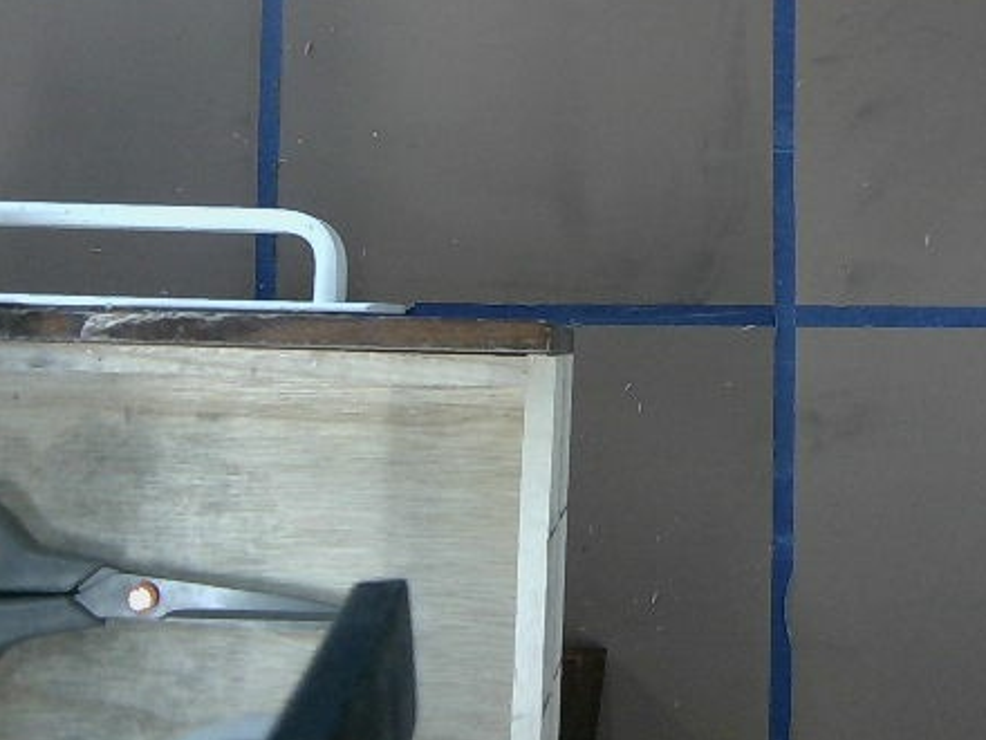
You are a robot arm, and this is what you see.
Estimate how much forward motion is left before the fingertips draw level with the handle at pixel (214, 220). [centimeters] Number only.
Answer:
18.2
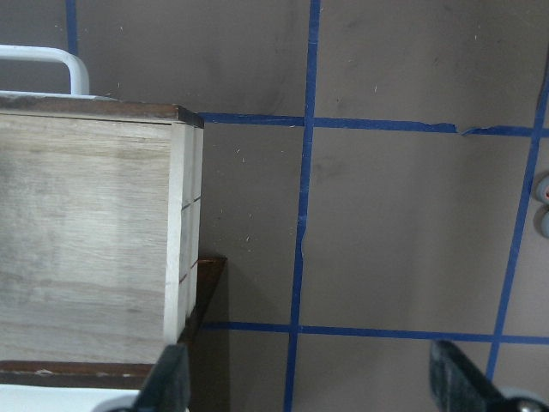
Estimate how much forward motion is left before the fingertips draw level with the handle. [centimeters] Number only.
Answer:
11.7
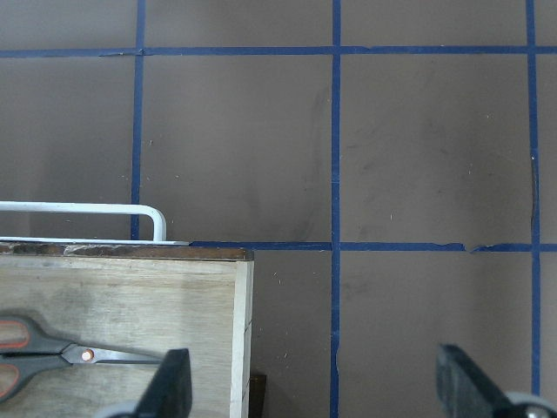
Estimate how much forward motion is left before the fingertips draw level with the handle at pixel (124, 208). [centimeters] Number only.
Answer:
18.4
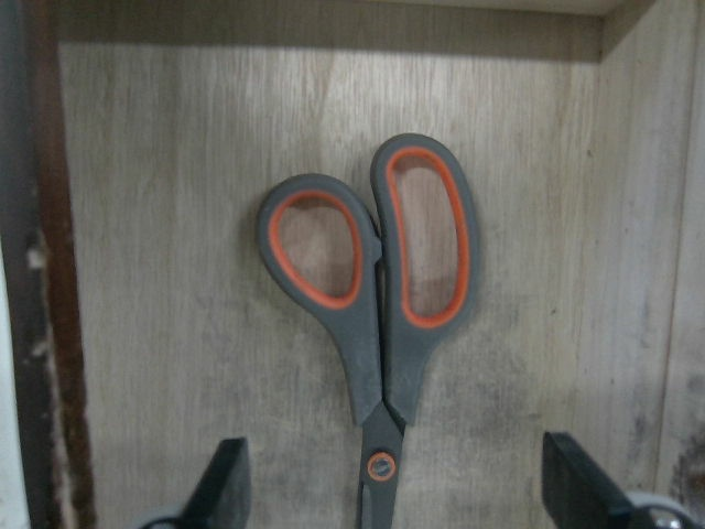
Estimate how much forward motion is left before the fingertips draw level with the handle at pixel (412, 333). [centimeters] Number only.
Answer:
2.5
